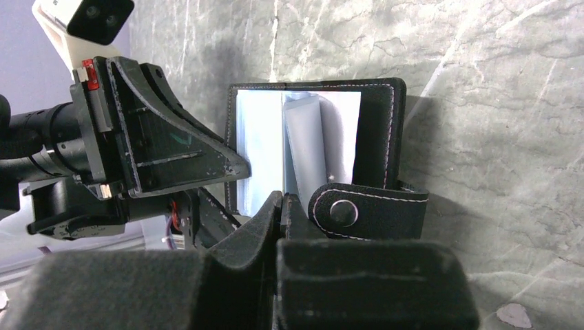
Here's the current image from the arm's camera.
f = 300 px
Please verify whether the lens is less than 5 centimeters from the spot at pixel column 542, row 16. no
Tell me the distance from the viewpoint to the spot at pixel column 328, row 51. Estimated at 16.5 centimeters.
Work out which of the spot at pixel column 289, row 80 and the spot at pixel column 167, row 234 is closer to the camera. The spot at pixel column 289, row 80 is closest.
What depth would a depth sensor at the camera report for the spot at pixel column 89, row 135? Looks like 20.2 centimeters.
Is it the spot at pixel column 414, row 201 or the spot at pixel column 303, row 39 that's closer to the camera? The spot at pixel column 414, row 201 is nearer.
